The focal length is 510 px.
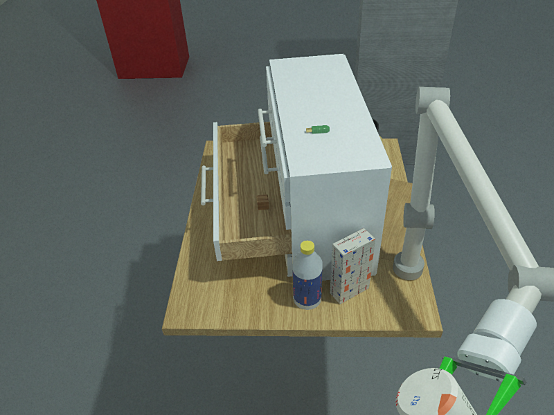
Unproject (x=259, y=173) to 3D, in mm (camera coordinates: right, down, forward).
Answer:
(-49, -94, 1431)

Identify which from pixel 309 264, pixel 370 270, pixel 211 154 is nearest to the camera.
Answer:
pixel 309 264

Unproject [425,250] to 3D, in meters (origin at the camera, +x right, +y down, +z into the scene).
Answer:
(0.725, 0.208, 2.491)

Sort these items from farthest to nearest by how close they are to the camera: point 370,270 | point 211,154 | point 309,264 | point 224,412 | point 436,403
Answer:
point 224,412 → point 211,154 → point 370,270 → point 309,264 → point 436,403

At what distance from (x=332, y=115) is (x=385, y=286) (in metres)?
0.432

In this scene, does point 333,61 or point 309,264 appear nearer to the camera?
point 309,264

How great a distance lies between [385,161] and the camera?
41.55 inches

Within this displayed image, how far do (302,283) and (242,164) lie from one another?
1.535 ft

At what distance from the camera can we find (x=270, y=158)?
1483 mm

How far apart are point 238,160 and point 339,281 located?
0.512m

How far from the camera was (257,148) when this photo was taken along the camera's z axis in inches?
59.88

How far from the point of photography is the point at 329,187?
105.9 cm

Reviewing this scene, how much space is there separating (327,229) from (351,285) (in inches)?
5.84

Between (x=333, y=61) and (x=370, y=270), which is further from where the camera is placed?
(x=333, y=61)

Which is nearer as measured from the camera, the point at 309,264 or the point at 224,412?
the point at 309,264

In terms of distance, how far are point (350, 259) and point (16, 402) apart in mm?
1605

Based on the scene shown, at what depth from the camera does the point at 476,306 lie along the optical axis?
2236mm

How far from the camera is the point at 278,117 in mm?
1215

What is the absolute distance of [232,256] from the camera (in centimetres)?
119.7

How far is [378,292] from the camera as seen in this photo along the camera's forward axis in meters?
1.229

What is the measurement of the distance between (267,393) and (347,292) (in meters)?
0.965

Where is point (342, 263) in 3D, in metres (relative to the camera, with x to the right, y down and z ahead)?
(0.142, 0.123, 1.111)

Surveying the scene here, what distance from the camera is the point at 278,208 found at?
132.3 centimetres
